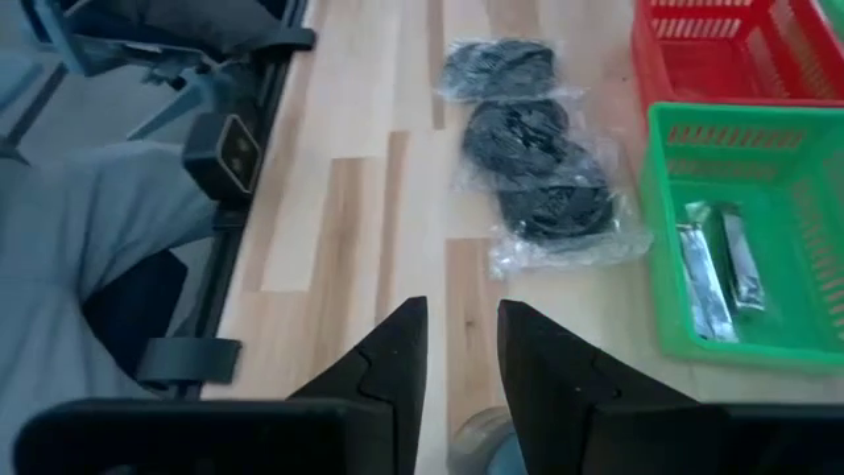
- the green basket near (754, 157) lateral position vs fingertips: right: 202 mm
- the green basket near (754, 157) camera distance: 271 mm
